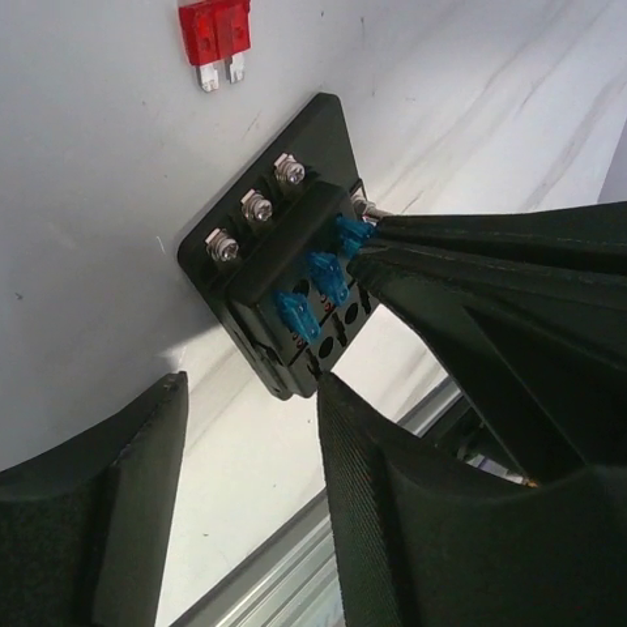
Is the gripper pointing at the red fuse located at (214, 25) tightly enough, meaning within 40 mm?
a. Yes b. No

b

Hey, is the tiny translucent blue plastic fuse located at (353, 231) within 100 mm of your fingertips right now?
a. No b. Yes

b

